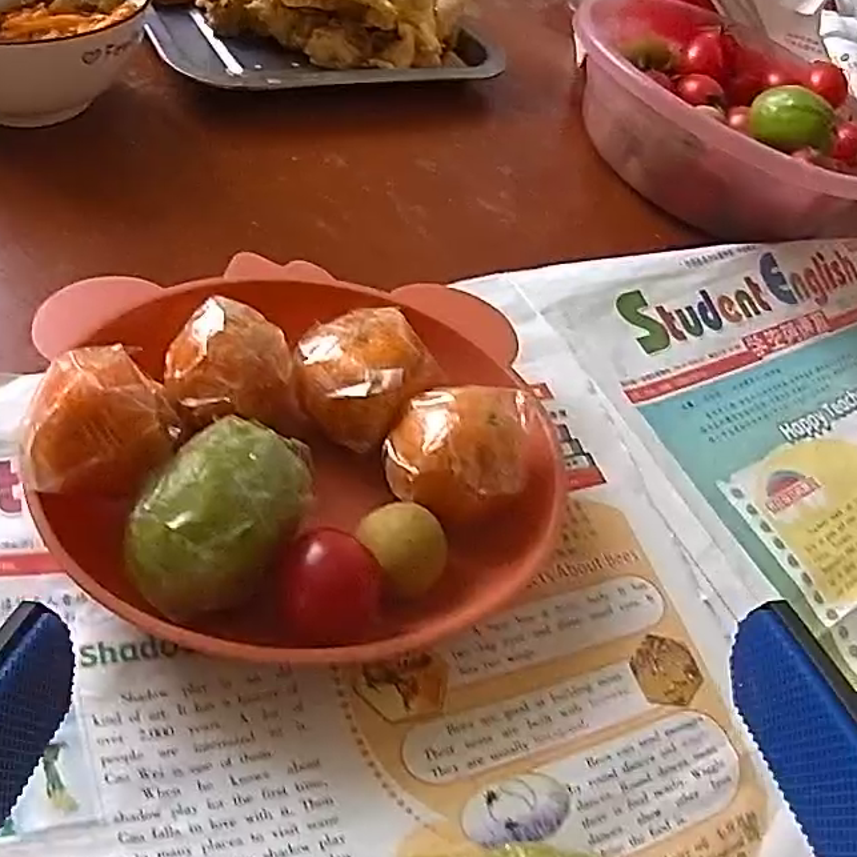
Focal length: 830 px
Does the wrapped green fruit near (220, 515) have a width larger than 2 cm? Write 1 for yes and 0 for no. 1
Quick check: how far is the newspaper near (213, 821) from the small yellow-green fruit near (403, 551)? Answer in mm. Roughly 88 mm.
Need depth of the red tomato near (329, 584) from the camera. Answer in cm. Roughly 19.8 cm.
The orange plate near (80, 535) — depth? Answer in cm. Roughly 20.0 cm.
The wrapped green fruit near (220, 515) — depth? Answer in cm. Roughly 18.9 cm.
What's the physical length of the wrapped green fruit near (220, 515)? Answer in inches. Roughly 2.1 in.
